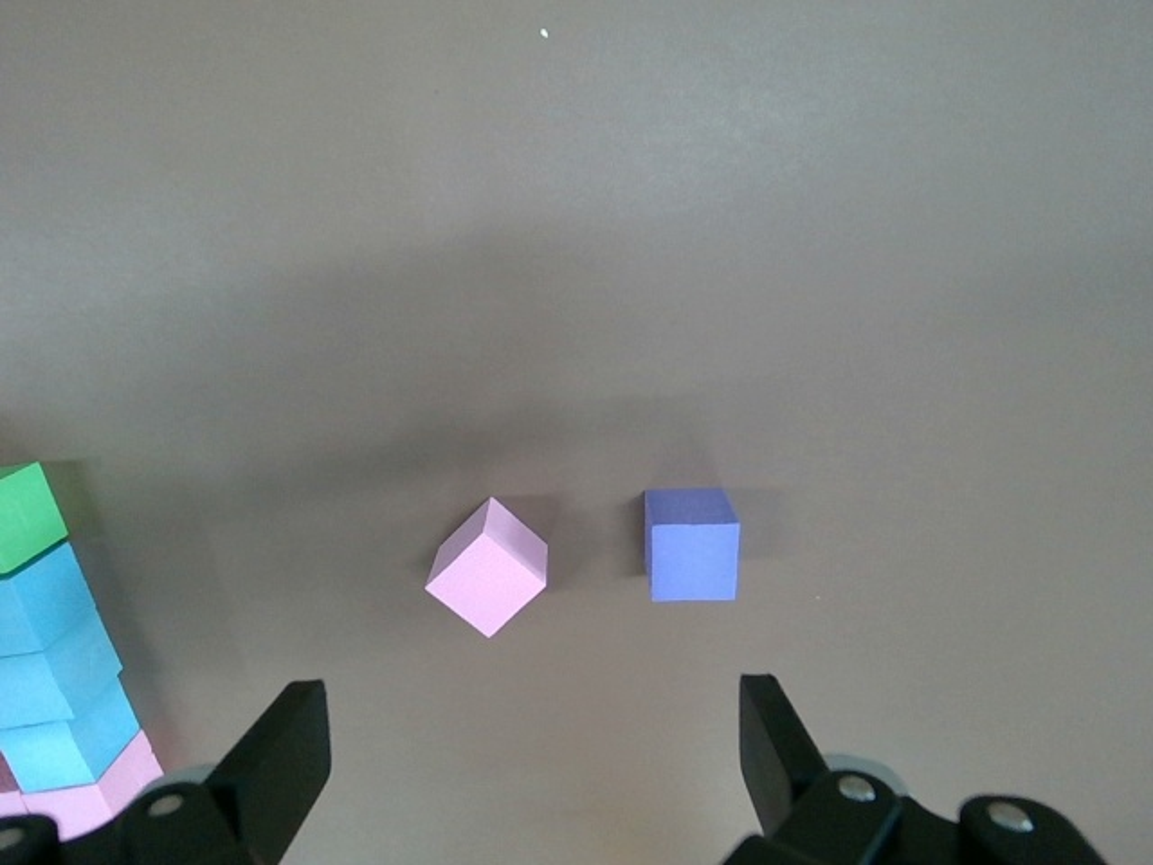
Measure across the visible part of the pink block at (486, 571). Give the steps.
True span ≈ 7.9 cm
Edges: (451, 608), (528, 530)
Span in pixels = √((528 − 451)² + (608 − 530)²) = 110 px
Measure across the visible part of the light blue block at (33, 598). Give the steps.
True span ≈ 6.1 cm
Edges: (17, 570), (57, 639)
Span in pixels = √((57 − 17)² + (639 − 570)²) = 80 px
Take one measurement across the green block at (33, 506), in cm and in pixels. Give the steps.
True span ≈ 6.9 cm
Edges: (33, 464), (33, 557)
Span in pixels = 557 − 464 = 93 px
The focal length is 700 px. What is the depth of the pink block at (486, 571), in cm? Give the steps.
Depth = focal length × true span / span in pixels = 700 × 7.9 / 110 = 50.3 cm
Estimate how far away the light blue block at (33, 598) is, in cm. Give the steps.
Depth = focal length × true span / span in pixels = 700 × 6.1 / 80 = 53.4 cm
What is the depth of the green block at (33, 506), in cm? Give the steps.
Depth = focal length × true span / span in pixels = 700 × 6.9 / 93 = 51.9 cm
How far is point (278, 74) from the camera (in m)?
0.435
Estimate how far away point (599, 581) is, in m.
0.551
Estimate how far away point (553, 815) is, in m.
0.627
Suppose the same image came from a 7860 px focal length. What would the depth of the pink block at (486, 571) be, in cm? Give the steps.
Depth = focal length × true span / span in pixels = 7860 × 7.9 / 110 = 564.5 cm
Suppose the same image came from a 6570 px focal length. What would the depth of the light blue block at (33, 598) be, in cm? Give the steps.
Depth = focal length × true span / span in pixels = 6570 × 6.1 / 80 = 501.0 cm
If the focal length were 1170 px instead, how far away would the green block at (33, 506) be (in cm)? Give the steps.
Depth = focal length × true span / span in pixels = 1170 × 6.9 / 93 = 86.8 cm
